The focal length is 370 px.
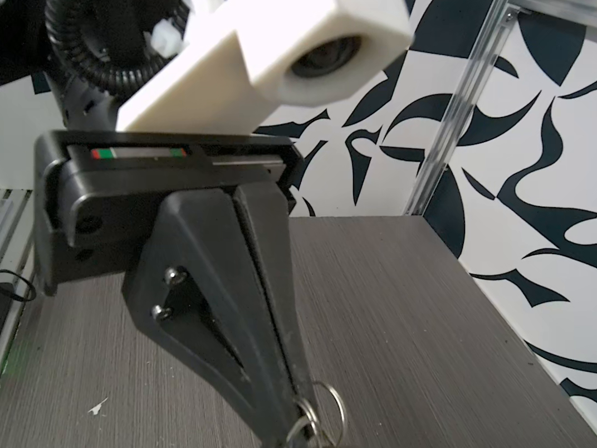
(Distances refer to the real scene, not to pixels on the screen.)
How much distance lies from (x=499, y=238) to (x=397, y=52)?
68.5 centimetres

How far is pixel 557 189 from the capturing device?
59.6 centimetres

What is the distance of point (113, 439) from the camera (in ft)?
1.19

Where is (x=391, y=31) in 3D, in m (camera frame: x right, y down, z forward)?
(0.020, -0.039, 0.084)

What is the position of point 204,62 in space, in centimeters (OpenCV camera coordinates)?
(-2.5, -3.9, 9.8)

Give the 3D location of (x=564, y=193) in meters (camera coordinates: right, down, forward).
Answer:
(0.400, -0.041, 0.584)

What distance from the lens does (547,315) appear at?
1.969ft

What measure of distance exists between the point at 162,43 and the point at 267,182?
56 millimetres

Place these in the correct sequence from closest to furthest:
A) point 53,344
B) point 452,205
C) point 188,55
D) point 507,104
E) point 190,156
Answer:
point 188,55 → point 190,156 → point 53,344 → point 507,104 → point 452,205

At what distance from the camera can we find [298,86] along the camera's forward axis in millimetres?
95

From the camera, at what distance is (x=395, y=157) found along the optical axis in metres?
0.81

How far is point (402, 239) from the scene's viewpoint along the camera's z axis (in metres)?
0.75

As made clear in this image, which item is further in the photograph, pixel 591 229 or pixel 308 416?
pixel 591 229

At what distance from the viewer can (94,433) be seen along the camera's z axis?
36.4 centimetres

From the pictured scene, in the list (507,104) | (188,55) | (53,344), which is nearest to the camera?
(188,55)

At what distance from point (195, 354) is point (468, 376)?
0.50 m

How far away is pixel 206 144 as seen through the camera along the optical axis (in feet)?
0.45

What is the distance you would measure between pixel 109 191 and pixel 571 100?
67.9 cm

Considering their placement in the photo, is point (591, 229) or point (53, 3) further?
point (591, 229)

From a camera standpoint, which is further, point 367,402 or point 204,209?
point 367,402

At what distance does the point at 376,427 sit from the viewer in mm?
434

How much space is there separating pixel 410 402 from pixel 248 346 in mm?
428

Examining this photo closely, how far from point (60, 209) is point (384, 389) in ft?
1.50
